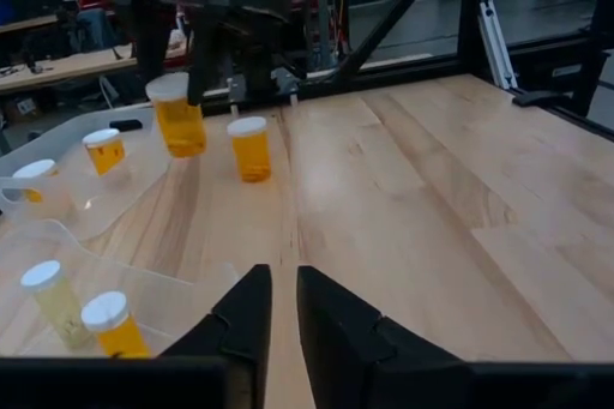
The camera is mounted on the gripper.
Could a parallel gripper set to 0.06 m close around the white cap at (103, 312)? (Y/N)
Y
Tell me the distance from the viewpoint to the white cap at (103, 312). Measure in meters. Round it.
~0.22 m
